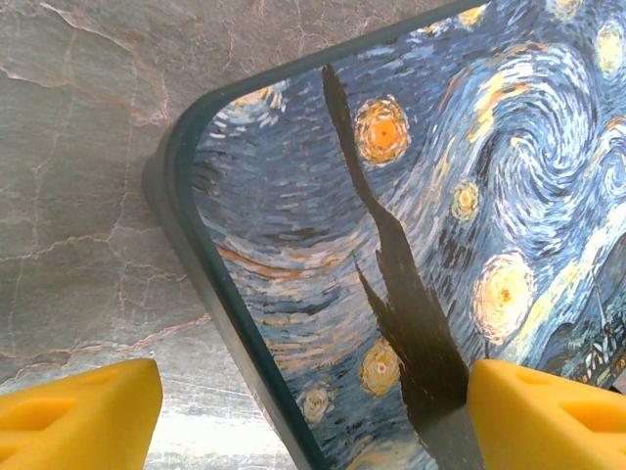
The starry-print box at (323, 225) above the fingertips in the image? yes
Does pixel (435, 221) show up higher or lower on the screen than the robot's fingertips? higher
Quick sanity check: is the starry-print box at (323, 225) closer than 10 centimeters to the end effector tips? yes
